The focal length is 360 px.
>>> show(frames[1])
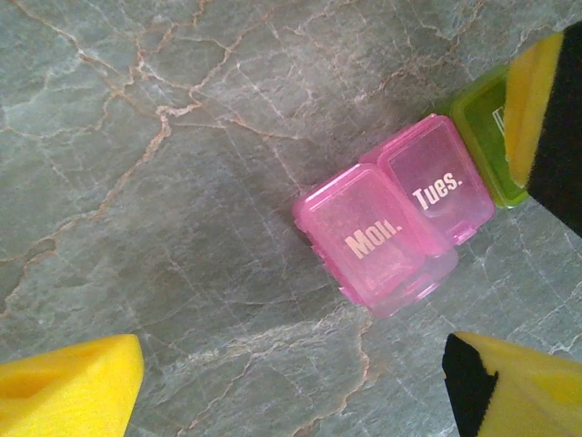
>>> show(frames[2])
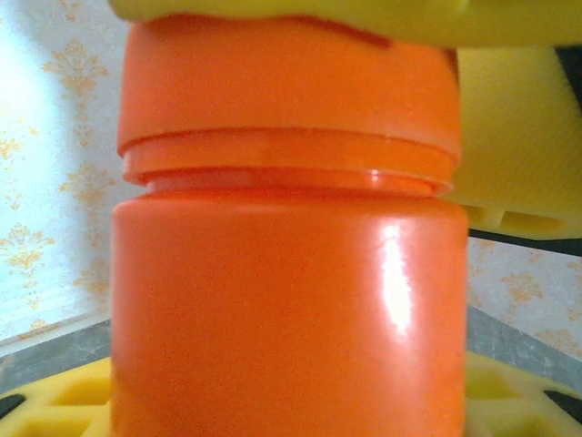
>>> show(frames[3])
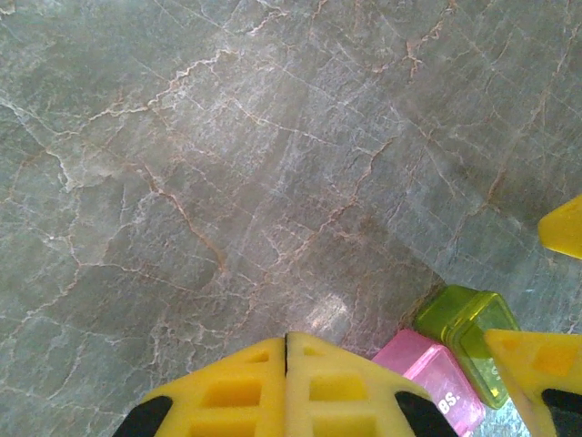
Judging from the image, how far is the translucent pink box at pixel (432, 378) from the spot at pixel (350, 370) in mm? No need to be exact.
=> about 79 mm
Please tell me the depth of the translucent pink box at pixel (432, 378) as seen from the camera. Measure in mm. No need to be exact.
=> about 126 mm
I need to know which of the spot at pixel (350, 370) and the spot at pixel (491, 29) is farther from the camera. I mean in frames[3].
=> the spot at pixel (491, 29)
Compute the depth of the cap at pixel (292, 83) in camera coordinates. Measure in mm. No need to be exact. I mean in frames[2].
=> about 45 mm
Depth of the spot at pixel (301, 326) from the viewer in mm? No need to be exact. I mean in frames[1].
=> about 134 mm
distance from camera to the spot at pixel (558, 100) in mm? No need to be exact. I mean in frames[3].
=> about 168 mm
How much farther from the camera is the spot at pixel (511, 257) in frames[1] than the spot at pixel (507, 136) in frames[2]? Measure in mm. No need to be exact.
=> 78 mm
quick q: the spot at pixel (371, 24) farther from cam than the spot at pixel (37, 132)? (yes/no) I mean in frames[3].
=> yes
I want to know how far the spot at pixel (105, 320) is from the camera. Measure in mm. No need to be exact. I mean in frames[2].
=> about 441 mm
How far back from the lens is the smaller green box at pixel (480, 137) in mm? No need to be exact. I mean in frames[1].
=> about 113 mm
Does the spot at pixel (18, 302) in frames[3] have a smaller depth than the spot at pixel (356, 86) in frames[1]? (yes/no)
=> yes
